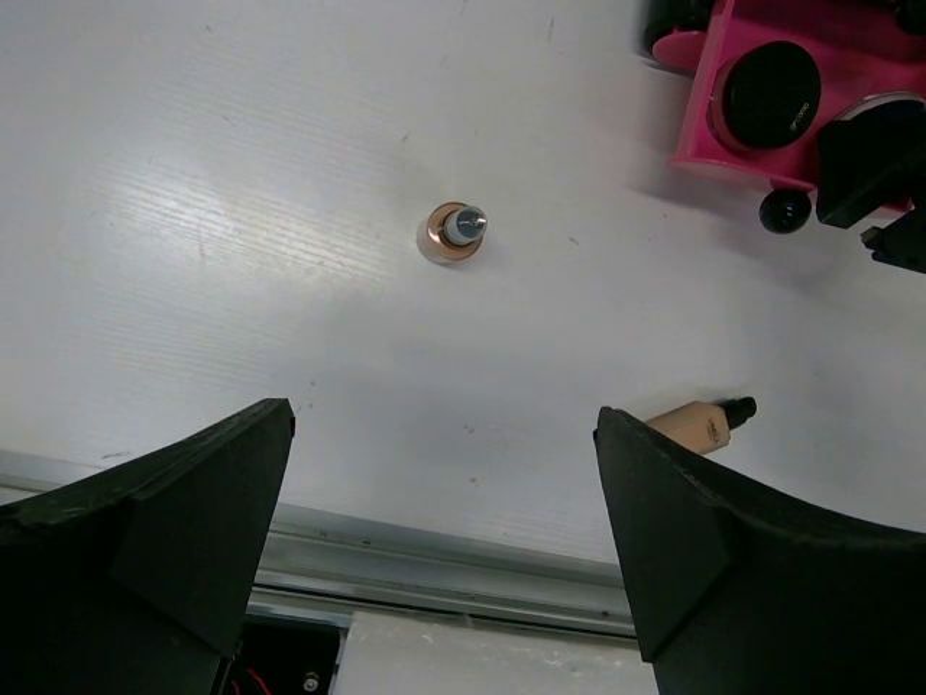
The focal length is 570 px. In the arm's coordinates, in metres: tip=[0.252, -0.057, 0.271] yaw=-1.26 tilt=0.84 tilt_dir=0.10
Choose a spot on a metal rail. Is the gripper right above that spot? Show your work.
Metal rail: at (479, 558)
Going straight down, the gripper lands at: (372, 350)
Offset right in the image ≈ 0.082 m
Offset up in the image ≈ -0.163 m
Image right, in the arm's axes = (cos(yaw), sin(yaw)) = (cos(-1.26), sin(-1.26)) = (0.306, -0.952)
Image up, in the arm's axes = (-sin(yaw), cos(yaw)) = (0.952, 0.306)
Move = offset right × image right + offset up × image up = 0.082 × (0.306, -0.952) + (-0.163) × (0.952, 0.306) = (-0.130, -0.128) m
Goal = tip + move = (0.252, -0.057) + (-0.130, -0.128) = (0.122, -0.185) m
Length of the move = √((-0.130)² + (-0.128)²) = 0.182 m
Lined up (within 0.02 m)? 0.182 ≥ 0.02, so no
